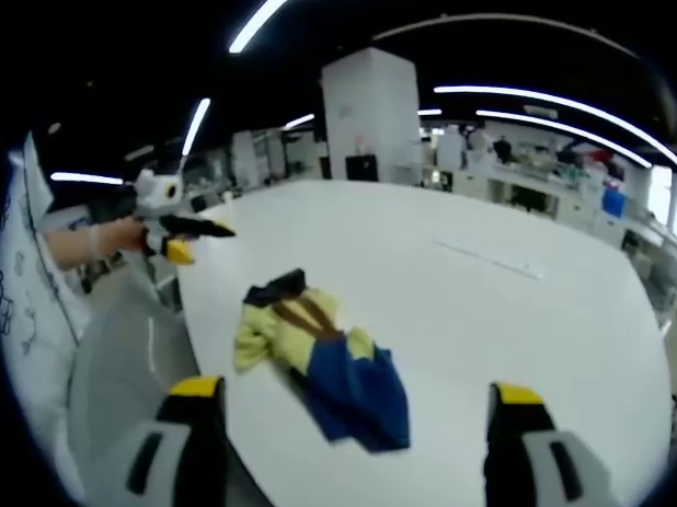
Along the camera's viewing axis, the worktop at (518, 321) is 27.4 centimetres out.
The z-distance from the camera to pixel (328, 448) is 16.8 centimetres.
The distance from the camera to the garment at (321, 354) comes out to 23.5 centimetres.
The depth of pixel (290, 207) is 107.4 centimetres.
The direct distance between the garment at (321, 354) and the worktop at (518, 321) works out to 31.1 centimetres.
